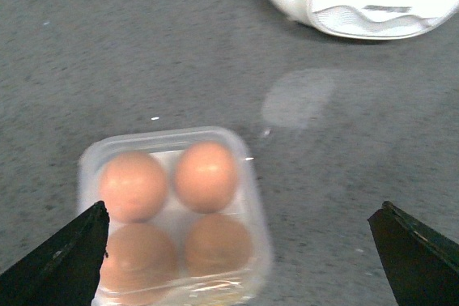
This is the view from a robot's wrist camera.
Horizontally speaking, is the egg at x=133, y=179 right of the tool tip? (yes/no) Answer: no
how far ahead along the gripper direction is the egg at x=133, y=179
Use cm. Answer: 6.6 cm along the approach axis.
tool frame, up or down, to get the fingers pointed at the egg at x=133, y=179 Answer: Go down.
